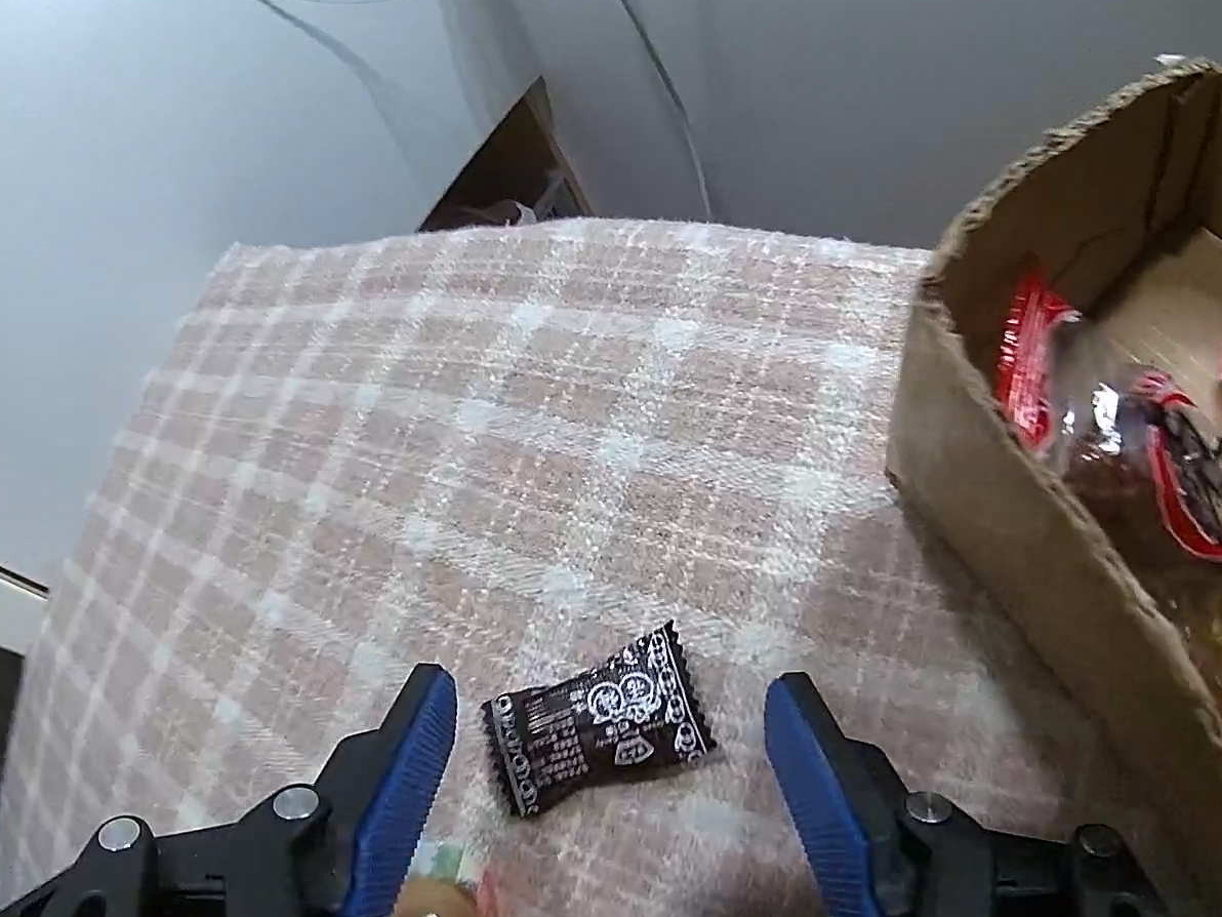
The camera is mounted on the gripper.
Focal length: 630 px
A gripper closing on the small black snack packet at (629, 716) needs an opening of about 0.023 m.
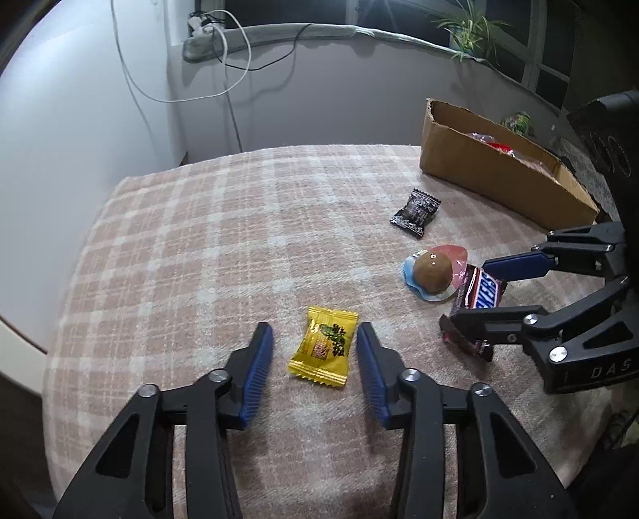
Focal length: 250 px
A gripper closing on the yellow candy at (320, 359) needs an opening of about 0.023 m.
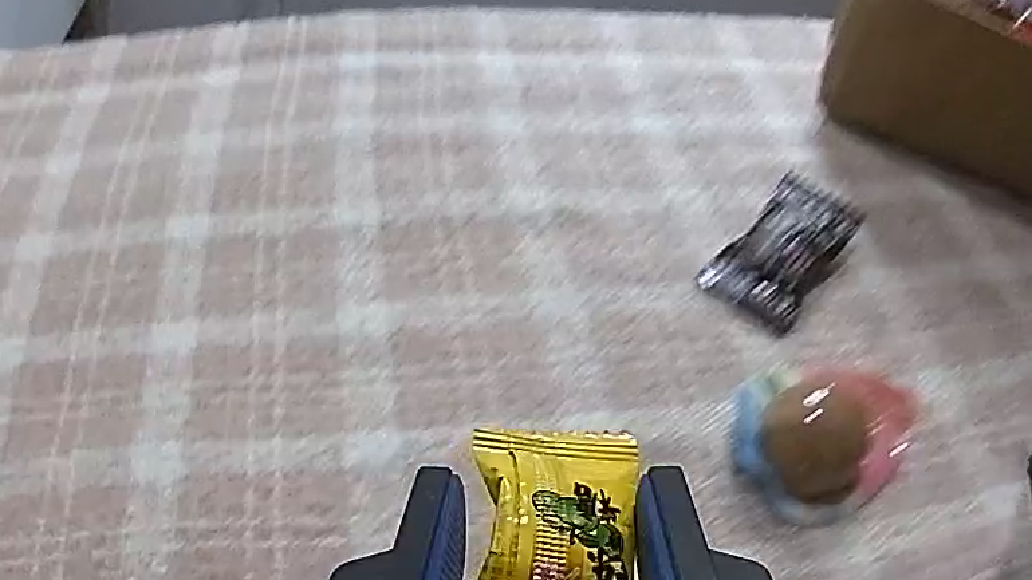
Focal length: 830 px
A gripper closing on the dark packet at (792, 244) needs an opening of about 0.025 m.
